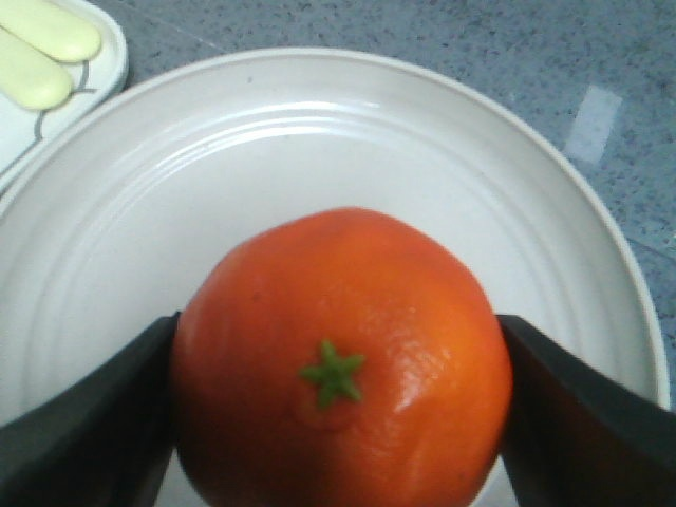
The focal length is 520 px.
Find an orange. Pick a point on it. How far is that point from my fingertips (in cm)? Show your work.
Where the fingertips would meet: pixel (336, 380), depth ~ 11.6 cm
Orange: pixel (349, 289), depth ~ 9.0 cm
Ahead = object depth - fingertip depth = 9.0 - 11.6 = -2.6 cm
Right of the fingertips ~ 0.2 cm
Down from the fingertips ~ -2.3 cm
Distance = sqrt(ahead**2 + right**2 + down**2) = sqrt((-2.6)**2 + 0.2**2 + (-2.3)**2) = 3.5 cm
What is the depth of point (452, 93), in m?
0.186
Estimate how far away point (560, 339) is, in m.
0.169
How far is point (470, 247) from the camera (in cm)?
18.0
